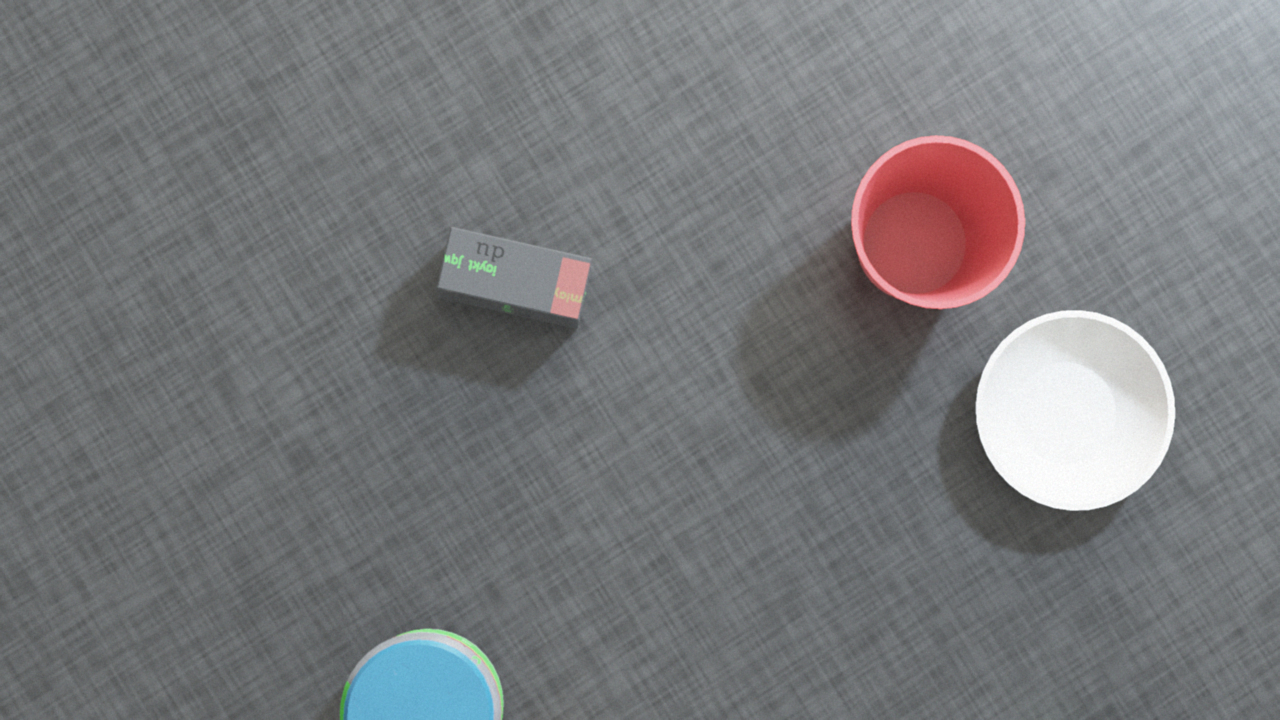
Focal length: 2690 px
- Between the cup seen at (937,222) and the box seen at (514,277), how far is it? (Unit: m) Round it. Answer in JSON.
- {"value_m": 0.2}
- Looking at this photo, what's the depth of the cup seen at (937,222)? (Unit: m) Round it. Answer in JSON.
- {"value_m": 1.4}
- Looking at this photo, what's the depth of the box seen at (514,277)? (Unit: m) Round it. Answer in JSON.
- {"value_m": 1.3}
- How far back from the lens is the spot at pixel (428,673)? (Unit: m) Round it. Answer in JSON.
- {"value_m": 1.3}
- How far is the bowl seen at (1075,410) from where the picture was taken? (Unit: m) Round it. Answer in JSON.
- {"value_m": 1.4}
